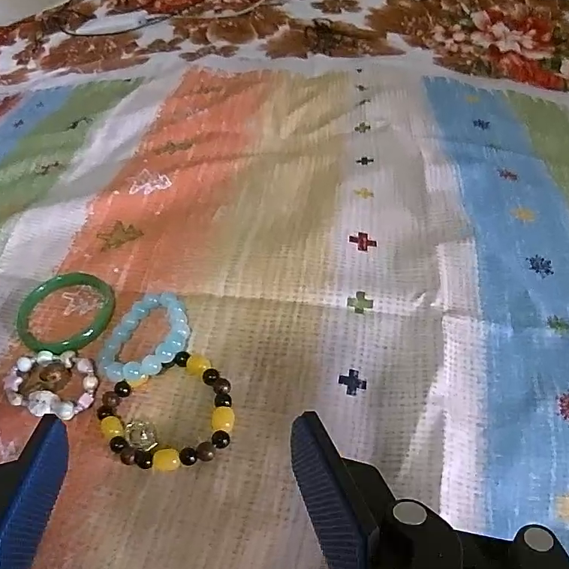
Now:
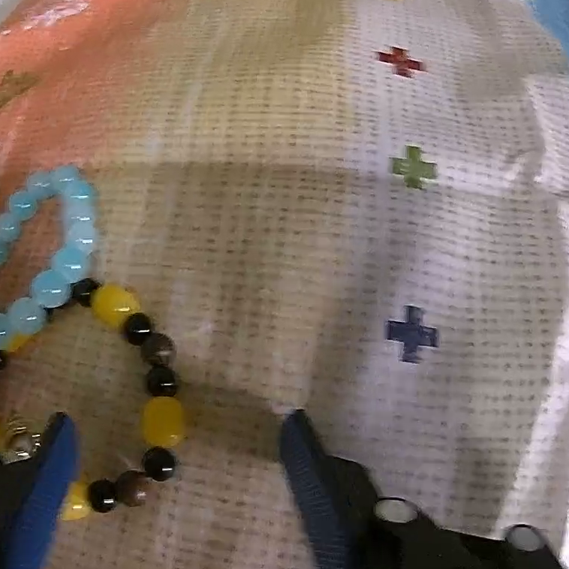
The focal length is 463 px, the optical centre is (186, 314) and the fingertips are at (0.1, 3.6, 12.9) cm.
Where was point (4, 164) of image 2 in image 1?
[122, 284]
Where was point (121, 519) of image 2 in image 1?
[196, 471]
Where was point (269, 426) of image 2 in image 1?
[277, 424]
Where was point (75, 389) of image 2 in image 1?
[173, 407]
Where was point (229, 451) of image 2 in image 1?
[256, 436]
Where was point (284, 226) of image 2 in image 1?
[289, 330]
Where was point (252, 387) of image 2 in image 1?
[268, 406]
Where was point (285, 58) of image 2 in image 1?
[297, 239]
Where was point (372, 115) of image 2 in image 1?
[341, 274]
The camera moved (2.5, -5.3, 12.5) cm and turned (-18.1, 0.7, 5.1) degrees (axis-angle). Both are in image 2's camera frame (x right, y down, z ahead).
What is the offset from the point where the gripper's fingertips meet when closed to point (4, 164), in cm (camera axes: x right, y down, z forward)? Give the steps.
In image 1: (122, 284)
Lens distortion: too large to triangulate
Depth ~ 18.6 cm
Right of the camera ~ -8.1 cm
Down from the camera ~ -6.6 cm
From the fingertips = (right, down, depth) - fingertips = (-8.1, -6.6, 18.6) - (0.1, 3.6, 12.9) = (-8.2, -10.2, 5.7) cm
Is that point where the fingertips would close? no
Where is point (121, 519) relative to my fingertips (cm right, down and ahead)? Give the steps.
In image 1: (196, 471)
Lens distortion: large, but it has little effect on this depth
Corrected for the turn = (196, 471) rotated by (18.1, -0.7, -5.1) degrees = (197, 318)
Disparity in y = 318 - 519 = -201 px
Pixels from centre = 318 - 314 = 4 px
Depth = (focal length * move down - pixels from centre * move ahead) / disparity = (463 * (-5.3) - 4 * 12.5) / (-201) = (-2453.9 - 50) / (-201) = -2503.9 / (-201) = 12.5 cm
Right of the camera ~ -1.9 cm
Down from the camera ~ 6.0 cm
From the fingertips = (right, down, depth) - fingertips = (-1.9, 6.0, 12.5) - (0.1, 3.6, 12.9) = (-2.0, 2.4, -0.4) cm
Is that point where the fingertips would close? no
